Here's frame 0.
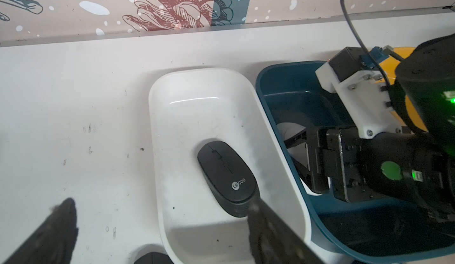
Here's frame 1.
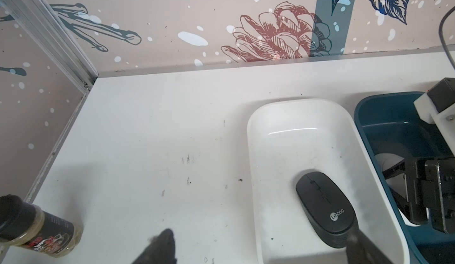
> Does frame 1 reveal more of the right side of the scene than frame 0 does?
No.
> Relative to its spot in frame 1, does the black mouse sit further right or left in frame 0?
Left.
